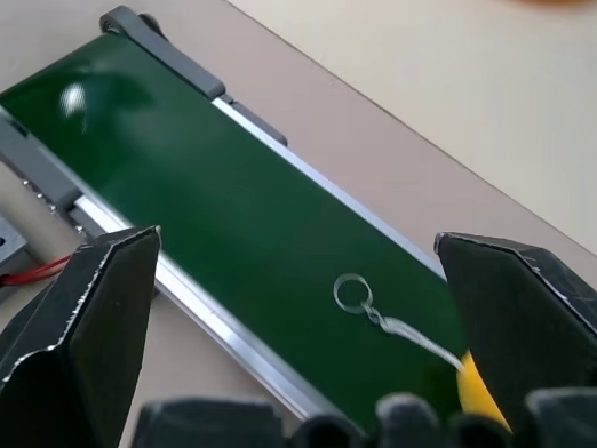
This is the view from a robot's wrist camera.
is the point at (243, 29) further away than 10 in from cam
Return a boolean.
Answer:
true
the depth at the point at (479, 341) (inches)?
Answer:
3.6 in
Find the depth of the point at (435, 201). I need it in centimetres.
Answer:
32.5 cm
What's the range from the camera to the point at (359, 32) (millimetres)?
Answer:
395 mm
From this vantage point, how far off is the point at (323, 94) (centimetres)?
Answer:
35.6 cm
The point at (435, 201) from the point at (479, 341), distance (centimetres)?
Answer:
24.4 cm
